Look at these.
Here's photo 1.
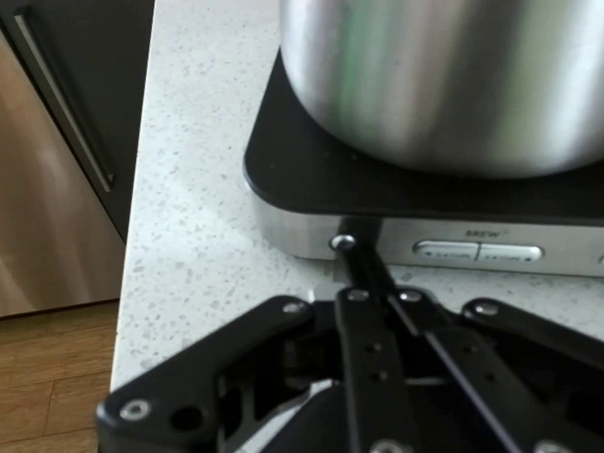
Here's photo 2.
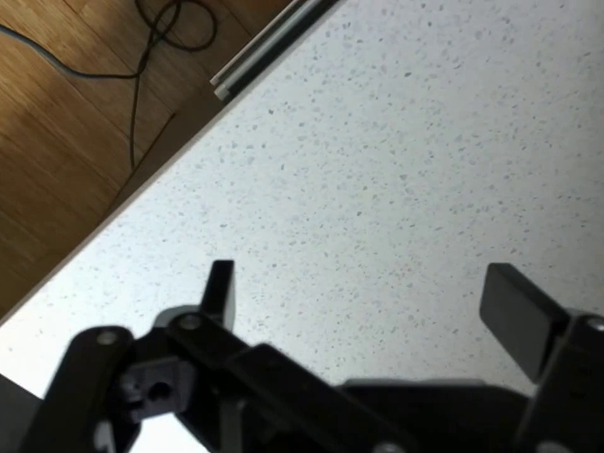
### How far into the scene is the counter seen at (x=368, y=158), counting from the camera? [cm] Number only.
32.5

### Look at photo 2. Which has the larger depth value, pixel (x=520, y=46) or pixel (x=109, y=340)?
pixel (x=520, y=46)

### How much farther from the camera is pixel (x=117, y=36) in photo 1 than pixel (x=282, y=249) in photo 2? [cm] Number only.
34.8

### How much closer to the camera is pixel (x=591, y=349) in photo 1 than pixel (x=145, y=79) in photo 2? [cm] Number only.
99.6

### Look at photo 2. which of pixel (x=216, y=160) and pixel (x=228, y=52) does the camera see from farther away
pixel (x=228, y=52)

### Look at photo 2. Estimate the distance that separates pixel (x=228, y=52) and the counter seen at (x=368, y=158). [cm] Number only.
88.9

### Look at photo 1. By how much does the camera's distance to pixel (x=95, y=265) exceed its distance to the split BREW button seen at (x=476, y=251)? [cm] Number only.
91.3

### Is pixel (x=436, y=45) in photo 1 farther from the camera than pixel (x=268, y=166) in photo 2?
no

